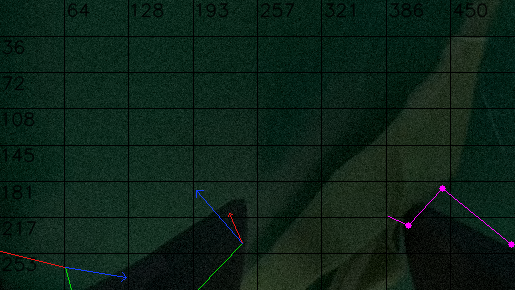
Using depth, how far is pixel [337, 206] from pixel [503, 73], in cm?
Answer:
5.0
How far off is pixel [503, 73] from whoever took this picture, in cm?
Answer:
8.2
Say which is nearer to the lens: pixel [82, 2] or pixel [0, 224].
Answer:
pixel [82, 2]
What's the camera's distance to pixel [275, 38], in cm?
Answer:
9.3
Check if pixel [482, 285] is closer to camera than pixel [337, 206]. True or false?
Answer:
True.
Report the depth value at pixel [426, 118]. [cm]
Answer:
8.7
